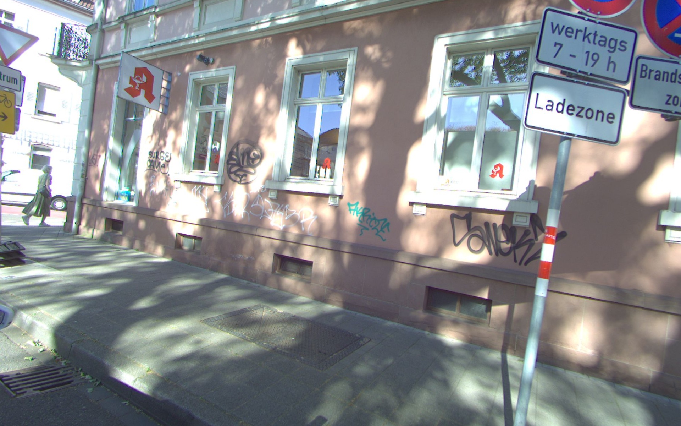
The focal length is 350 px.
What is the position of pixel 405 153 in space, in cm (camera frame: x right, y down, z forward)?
(85, -88, 466)

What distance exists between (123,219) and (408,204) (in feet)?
21.8

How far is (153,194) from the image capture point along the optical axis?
7.43 meters

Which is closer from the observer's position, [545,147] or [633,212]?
[633,212]

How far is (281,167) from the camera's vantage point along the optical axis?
577cm

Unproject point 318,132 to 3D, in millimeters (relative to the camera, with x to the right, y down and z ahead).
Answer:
(-383, -1392, 5623)

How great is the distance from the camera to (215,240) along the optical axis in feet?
20.7

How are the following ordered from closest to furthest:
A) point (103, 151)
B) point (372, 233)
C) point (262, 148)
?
point (372, 233)
point (262, 148)
point (103, 151)

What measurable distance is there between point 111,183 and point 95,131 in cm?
143

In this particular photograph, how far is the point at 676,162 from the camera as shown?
3.32 meters

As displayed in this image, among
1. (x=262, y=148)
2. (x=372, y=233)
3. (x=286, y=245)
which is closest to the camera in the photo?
(x=372, y=233)

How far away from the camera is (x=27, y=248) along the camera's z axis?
22.7 feet

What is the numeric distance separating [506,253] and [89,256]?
7.09 metres

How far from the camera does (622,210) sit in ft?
11.5

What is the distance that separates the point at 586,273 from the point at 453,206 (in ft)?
4.94

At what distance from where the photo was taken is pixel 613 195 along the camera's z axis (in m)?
3.56

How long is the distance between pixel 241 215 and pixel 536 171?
14.9 feet

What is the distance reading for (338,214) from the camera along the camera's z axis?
5154mm

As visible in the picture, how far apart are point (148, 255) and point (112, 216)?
5.97 ft

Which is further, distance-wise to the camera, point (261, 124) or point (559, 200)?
point (261, 124)

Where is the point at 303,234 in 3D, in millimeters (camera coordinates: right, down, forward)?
(-608, 180, 5445)

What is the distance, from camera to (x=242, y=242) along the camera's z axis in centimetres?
600

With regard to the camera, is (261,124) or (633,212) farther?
(261,124)
